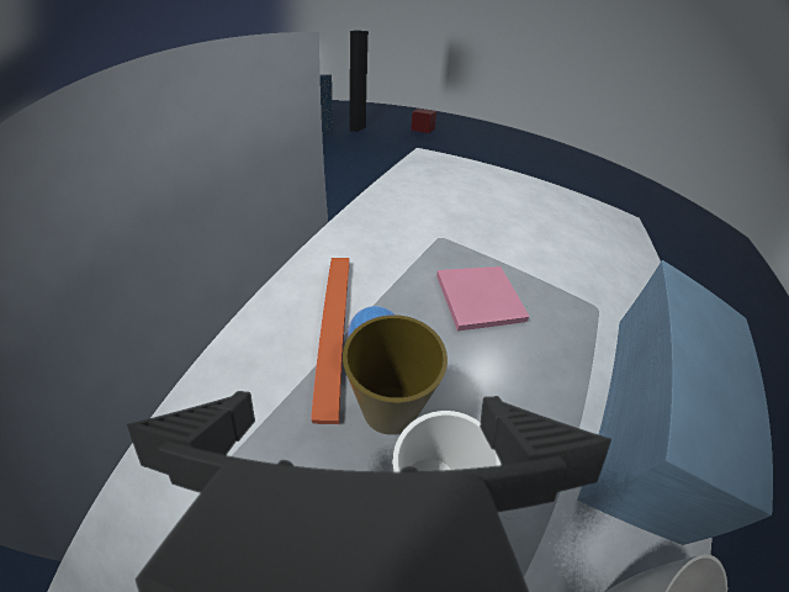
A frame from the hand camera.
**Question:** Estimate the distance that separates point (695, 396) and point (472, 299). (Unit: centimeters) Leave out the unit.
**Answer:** 25.8

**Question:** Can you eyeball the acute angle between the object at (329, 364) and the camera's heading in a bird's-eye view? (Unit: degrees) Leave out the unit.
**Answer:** 6

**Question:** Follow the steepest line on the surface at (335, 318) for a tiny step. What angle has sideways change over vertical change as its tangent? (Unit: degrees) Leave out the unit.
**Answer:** 90

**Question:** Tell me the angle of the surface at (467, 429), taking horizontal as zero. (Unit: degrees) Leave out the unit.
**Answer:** 82

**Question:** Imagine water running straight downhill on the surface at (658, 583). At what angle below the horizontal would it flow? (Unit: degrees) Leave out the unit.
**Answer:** 88

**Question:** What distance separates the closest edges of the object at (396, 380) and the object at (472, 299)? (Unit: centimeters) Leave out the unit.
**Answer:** 9.1

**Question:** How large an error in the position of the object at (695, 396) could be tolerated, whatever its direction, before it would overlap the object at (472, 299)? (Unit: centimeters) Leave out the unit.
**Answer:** 12.5

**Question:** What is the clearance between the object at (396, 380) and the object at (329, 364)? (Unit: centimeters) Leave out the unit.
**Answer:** 1.9

